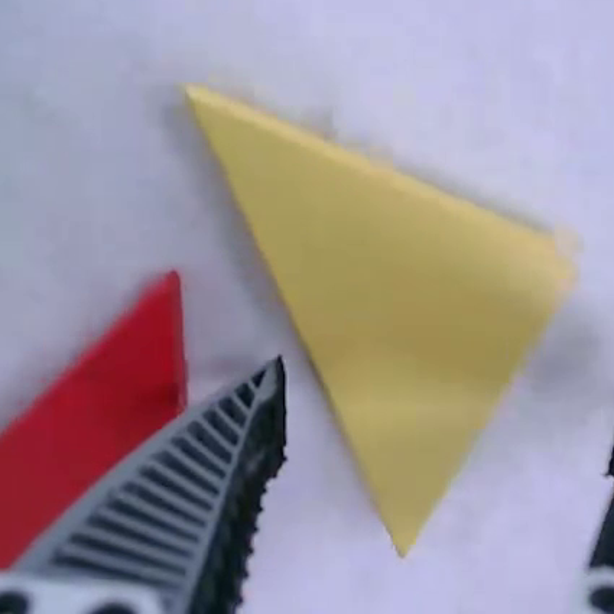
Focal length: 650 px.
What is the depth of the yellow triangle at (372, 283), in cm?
10.9
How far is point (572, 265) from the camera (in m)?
0.113
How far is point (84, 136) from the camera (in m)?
0.106
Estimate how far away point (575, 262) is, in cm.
11.3
